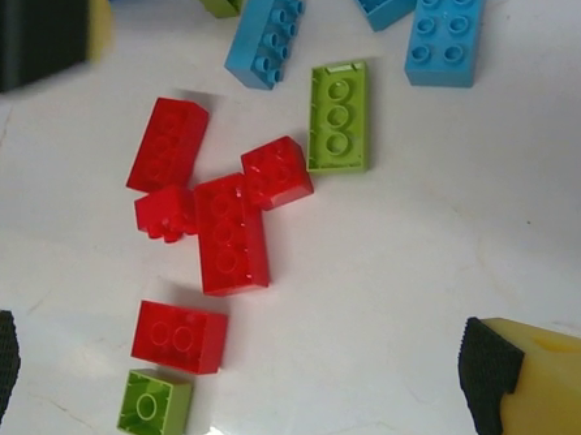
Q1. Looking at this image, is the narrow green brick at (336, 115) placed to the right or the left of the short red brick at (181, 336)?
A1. Right

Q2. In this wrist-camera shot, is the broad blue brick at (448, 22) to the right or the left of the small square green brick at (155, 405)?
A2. Right

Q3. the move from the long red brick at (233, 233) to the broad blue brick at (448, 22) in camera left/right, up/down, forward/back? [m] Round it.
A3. 0.11 m right; 0.11 m up; 0.02 m back

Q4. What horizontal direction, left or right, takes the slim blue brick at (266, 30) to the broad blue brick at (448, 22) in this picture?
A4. Right

